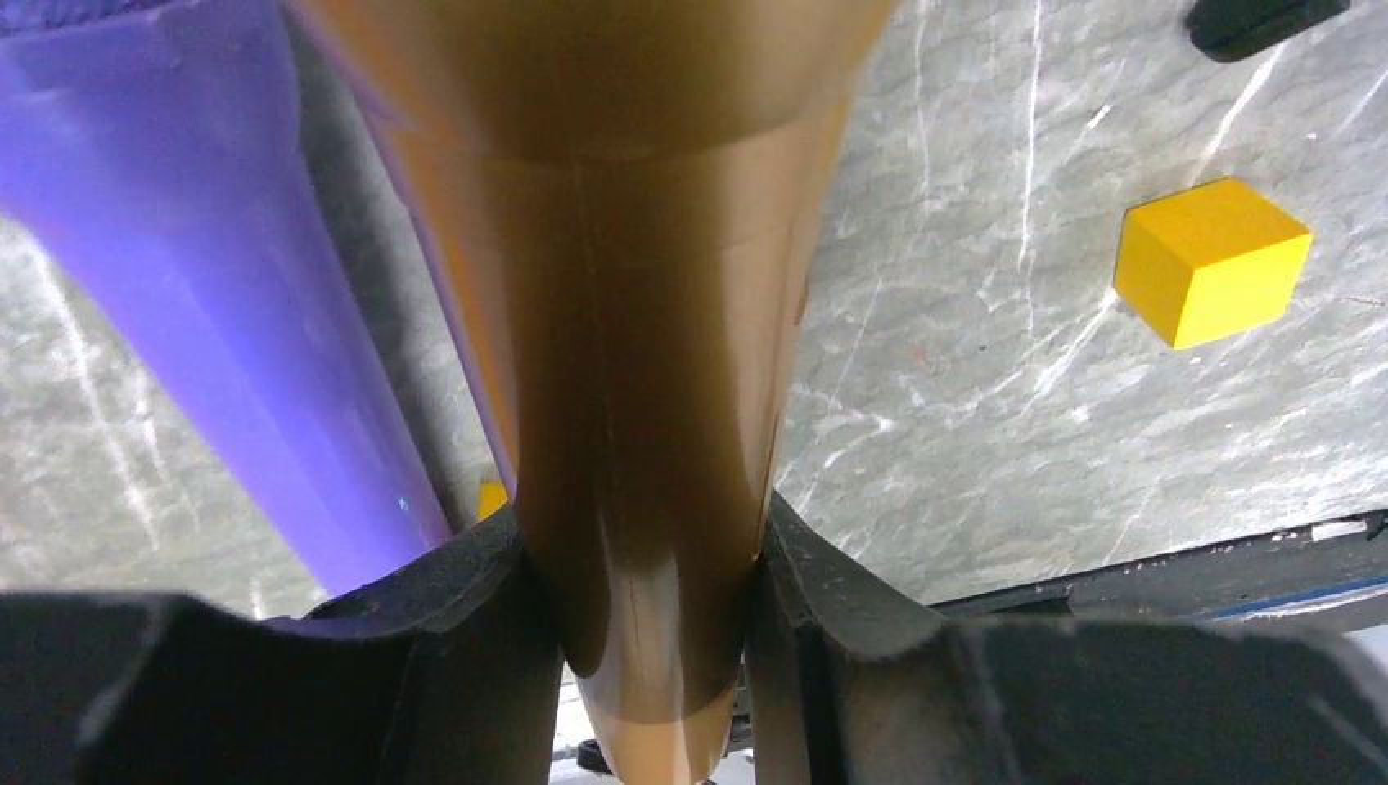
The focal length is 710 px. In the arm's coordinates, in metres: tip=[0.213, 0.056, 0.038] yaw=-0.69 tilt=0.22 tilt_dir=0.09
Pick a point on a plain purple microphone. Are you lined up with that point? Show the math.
Plain purple microphone: pixel (156, 187)
Spot straight below the gripper: (645, 371)
Offset right in the picture: about -0.066 m
Offset up in the picture: about 0.072 m
Picture right, in the arm's axes = (cos(yaw), sin(yaw)) = (cos(-0.69), sin(-0.69)) = (0.771, -0.637)
Picture up, in the arm's axes = (-sin(yaw), cos(yaw)) = (0.637, 0.771)
Move = offset right * picture right + offset up * picture up = -0.066 * (0.771, -0.637) + 0.072 * (0.637, 0.771) = (-0.005, 0.098) m
Target = tip + move = (0.213, 0.056) + (-0.005, 0.098) = (0.208, 0.154) m
Distance to move = sqrt((-0.005)^2 + 0.098^2) = 0.098 m
Lined up (within 0.02 m)? 0.098 >= 0.02, so no
